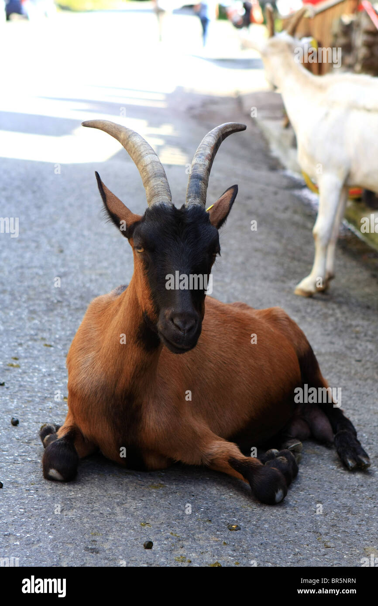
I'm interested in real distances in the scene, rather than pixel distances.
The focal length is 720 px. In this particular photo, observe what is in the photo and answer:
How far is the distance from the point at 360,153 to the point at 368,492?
416cm

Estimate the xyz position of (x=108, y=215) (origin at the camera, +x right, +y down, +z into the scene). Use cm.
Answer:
(-39, -43, 350)

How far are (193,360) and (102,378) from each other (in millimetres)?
623

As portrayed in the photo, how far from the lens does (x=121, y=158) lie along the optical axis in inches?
453

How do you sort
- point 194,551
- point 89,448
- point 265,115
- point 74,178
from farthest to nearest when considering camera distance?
point 265,115
point 74,178
point 89,448
point 194,551

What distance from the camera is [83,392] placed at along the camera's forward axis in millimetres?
3674

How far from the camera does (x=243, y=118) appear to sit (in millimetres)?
17359

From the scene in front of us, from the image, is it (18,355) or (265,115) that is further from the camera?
(265,115)

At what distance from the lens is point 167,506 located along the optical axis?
139 inches

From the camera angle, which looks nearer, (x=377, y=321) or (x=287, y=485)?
(x=287, y=485)

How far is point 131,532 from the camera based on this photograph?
3287 mm

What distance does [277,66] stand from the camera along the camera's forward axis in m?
8.55

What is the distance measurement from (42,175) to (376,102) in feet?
16.1

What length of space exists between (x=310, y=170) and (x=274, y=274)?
126cm

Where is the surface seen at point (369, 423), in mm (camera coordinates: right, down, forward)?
(1261, 848, 5035)

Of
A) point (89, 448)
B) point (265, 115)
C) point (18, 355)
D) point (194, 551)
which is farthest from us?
point (265, 115)

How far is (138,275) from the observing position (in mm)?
3455

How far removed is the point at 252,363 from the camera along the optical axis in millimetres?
4387

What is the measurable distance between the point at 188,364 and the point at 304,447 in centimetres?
115

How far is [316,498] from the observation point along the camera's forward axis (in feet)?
12.9

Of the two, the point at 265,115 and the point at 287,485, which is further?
the point at 265,115

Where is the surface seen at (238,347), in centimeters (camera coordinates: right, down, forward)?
(30, 27, 438)

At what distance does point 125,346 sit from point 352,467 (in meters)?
1.67
